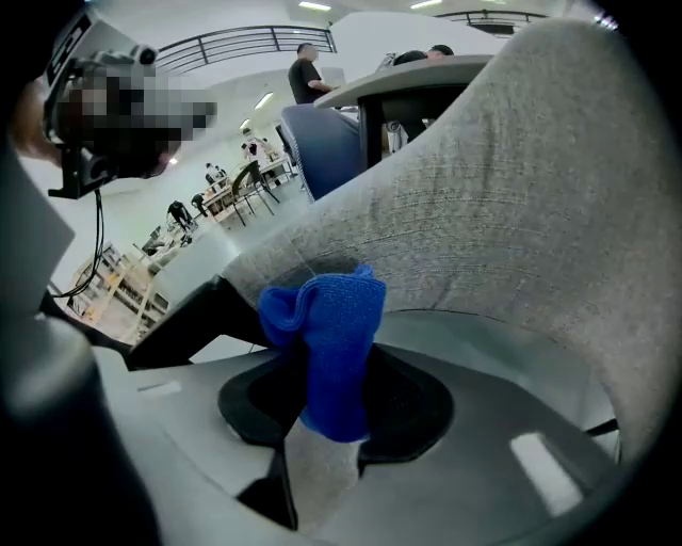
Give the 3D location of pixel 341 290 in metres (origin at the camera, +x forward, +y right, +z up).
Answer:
(0.082, 0.000, -0.011)

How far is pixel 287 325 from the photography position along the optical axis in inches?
3.54

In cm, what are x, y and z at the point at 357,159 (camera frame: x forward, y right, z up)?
(65.1, 7.5, 49.7)

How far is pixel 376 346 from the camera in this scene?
0.290ft

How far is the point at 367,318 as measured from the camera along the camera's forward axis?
0.264 ft

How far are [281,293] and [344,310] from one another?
0.137ft

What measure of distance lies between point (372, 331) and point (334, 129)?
755 millimetres

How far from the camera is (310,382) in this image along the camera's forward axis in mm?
83

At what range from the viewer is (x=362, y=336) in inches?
3.13

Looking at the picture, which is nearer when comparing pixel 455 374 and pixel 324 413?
pixel 455 374

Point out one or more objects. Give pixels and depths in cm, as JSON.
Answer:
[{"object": "blue cloth", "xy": [327, 331], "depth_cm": 8.1}]

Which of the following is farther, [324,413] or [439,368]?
[324,413]

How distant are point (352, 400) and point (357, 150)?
826 millimetres

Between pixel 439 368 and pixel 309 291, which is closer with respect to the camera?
pixel 439 368

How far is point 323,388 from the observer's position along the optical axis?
0.080m

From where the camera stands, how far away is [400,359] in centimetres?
7.0

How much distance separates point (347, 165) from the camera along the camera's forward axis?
25.13 inches
